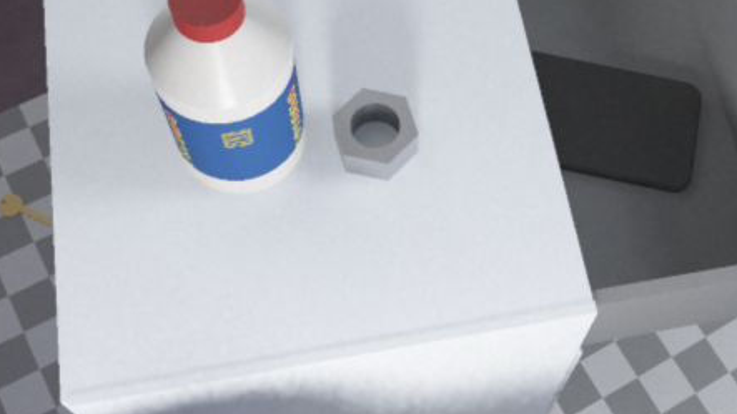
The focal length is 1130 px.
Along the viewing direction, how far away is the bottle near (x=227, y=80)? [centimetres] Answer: Maybe 48.2 cm.
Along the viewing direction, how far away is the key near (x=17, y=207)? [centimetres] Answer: Maybe 101.6 cm.
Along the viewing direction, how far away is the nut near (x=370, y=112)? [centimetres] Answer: Maybe 57.5 cm.
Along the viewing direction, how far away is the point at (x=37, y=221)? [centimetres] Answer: Maybe 101.3 cm.
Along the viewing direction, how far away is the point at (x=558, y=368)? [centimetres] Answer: Maybe 63.4 cm.
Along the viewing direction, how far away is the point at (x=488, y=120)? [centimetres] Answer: Maybe 58.4 cm.
